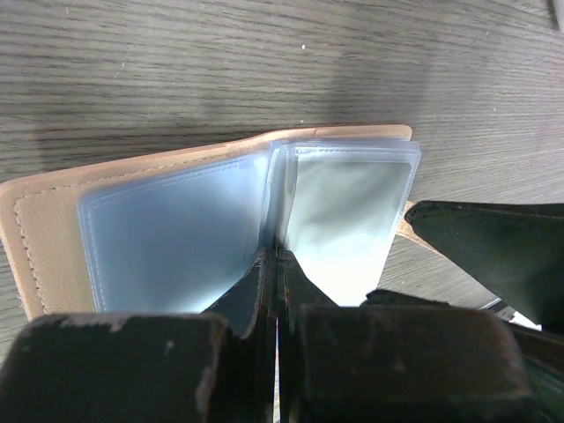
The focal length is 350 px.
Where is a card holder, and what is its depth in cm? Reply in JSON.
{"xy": [171, 240], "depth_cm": 11.3}
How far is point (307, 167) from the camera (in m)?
0.127
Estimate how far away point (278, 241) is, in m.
0.142
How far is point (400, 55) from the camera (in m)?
0.140
